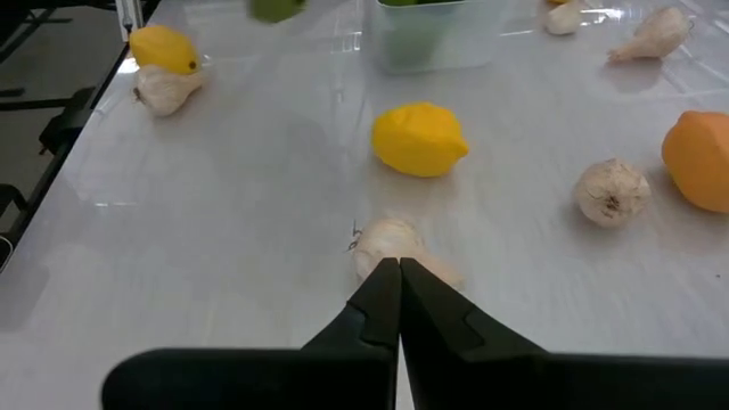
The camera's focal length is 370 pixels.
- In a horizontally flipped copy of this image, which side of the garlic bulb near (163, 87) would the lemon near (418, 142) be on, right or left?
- left
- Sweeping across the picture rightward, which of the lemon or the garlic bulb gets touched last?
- the lemon
